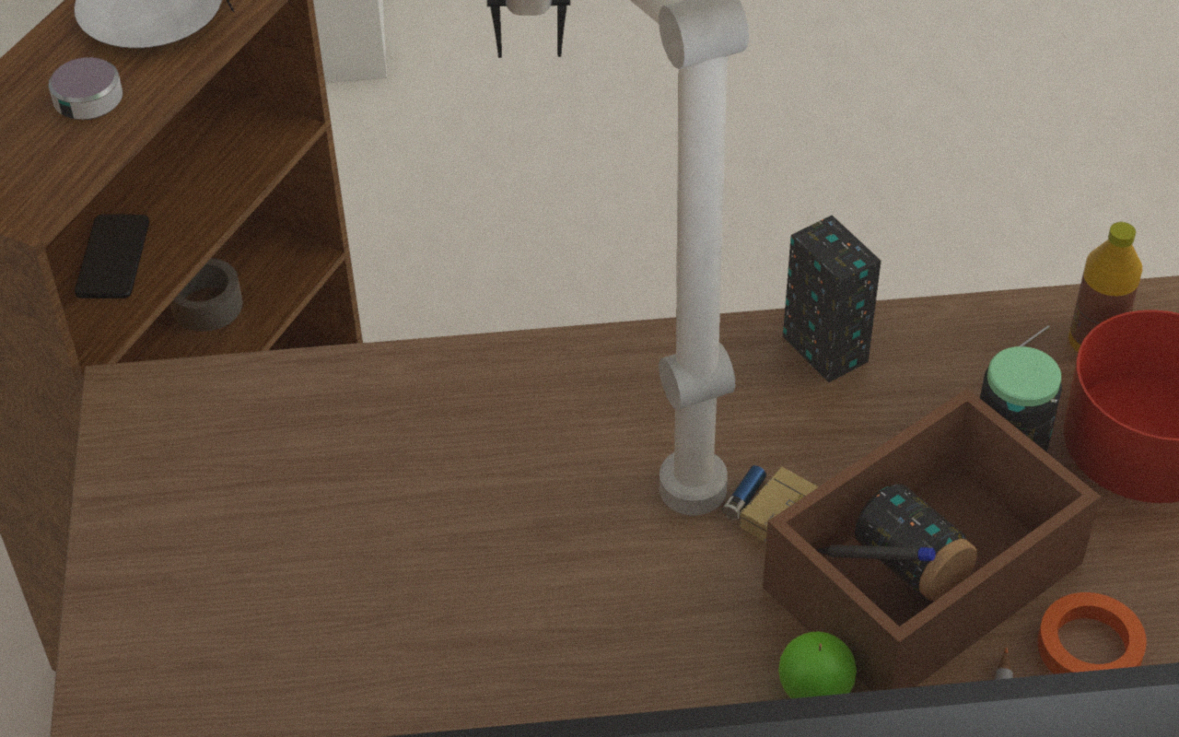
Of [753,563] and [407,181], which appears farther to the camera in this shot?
[407,181]

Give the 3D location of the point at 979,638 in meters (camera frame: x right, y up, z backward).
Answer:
(0.423, -0.293, -2.195)

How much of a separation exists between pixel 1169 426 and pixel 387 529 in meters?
0.93

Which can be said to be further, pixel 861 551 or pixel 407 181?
pixel 407 181

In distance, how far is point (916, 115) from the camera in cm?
402.5

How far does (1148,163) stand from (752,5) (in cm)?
89.6

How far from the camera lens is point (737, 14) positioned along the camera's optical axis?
6.013ft

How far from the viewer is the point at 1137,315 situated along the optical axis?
2365 mm

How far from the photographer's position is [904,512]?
84.72 inches

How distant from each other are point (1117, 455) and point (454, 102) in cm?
208.9

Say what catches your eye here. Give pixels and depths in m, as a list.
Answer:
- jar (916,529): 2.137 m
- battery (744,492): 2.311 m

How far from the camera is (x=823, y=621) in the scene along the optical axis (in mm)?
2165

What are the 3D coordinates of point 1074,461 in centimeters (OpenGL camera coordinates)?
(56.6, -10.8, -236.0)

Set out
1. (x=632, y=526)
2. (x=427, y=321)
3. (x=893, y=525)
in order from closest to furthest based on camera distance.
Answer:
(x=893, y=525) < (x=632, y=526) < (x=427, y=321)

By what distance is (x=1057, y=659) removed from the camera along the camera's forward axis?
2148mm

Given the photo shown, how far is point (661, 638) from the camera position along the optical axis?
7.226ft

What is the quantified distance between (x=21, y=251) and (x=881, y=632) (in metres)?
1.08

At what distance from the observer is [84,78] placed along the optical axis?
2.47 metres
